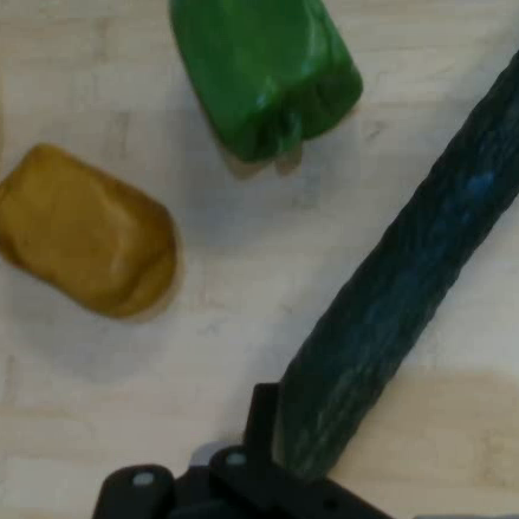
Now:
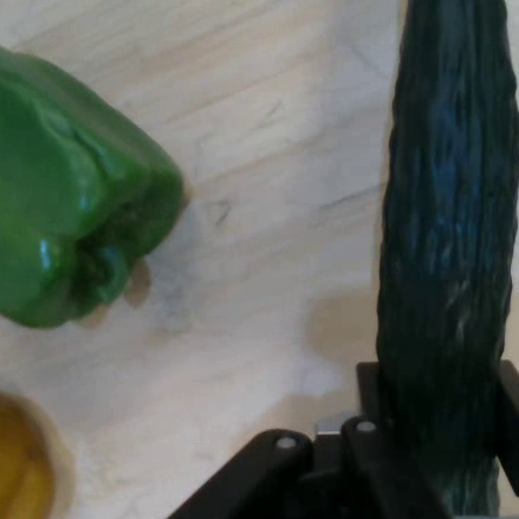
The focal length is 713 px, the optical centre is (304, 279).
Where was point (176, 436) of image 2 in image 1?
[270, 284]
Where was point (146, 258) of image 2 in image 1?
[305, 143]
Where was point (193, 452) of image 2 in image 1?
[278, 300]
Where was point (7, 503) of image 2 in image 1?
[145, 266]
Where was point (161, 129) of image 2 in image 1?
[355, 54]
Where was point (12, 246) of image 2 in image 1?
[245, 76]
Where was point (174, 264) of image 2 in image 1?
[323, 155]
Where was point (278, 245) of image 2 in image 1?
[407, 170]
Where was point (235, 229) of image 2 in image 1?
[379, 147]
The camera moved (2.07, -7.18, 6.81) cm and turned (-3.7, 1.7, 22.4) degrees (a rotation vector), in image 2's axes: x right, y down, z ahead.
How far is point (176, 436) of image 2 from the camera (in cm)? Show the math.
Match in image 1: (270, 284)
Lens distortion: small
Corrected for the turn = (270, 284) rotated by (3.7, -1.7, -22.4) degrees = (245, 256)
Shift in y = 256 - 436 = -180 px
Pixels from centre = 256 - 279 = -23 px
Depth = (focal length * move down - pixels from centre * move ahead) / shift = (713 * (-7.18) - (-23) * 6.81) / (-180) = (-5119.34 - (-156.63)) / (-180) = -4962.71 / (-180) = 27.6 cm
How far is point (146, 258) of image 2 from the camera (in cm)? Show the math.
Match in image 1: (305, 143)
Lens distortion: small
Corrected for the turn = (305, 143) rotated by (3.7, -1.7, -22.4) degrees = (223, 110)
Shift in y = 110 - 258 = -148 px
Pixels from centre = 110 - 279 = -169 px
Depth = (focal length * move down - pixels from centre * move ahead) / shift = (713 * (-7.18) - (-169) * 6.81) / (-148) = (-5119.34 - (-1150.89)) / (-148) = -3968.45 / (-148) = 26.8 cm
